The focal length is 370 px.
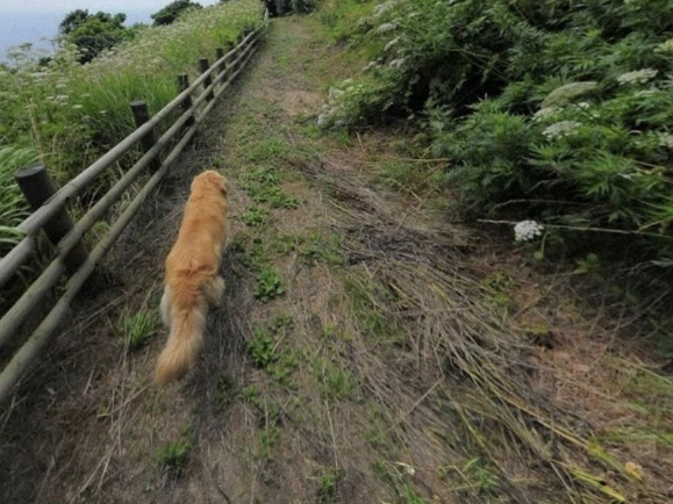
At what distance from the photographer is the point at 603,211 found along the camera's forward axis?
2380 mm

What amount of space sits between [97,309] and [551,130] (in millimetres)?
3356

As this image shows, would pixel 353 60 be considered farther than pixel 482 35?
Yes

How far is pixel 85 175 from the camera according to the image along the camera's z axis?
8.59 ft

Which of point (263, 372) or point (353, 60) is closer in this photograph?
point (263, 372)

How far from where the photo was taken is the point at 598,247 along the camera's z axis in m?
2.46

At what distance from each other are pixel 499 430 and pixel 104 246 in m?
2.87

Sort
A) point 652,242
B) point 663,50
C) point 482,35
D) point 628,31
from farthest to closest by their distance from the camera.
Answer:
point 482,35, point 628,31, point 663,50, point 652,242

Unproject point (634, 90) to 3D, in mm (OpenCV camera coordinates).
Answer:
(2040, -1110, 2480)

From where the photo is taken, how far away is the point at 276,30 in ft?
50.6

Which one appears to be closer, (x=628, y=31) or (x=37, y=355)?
(x=37, y=355)

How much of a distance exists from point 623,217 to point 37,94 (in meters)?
5.32

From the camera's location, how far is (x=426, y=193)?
3.58 m

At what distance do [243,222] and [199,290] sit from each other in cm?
154

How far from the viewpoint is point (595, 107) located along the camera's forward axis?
2542 millimetres

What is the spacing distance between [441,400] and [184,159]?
4.12m

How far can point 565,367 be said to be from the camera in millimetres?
2082

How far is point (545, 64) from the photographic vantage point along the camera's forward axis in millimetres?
3291

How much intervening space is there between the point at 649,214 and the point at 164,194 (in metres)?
4.09

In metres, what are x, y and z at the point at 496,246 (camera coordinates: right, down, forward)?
(1.28, -0.04, 2.89)

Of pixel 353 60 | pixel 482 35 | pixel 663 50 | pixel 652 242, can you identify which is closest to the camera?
pixel 652 242

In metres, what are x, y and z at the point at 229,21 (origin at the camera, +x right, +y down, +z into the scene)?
(-3.38, -7.32, 11.68)

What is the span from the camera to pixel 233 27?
1112 cm
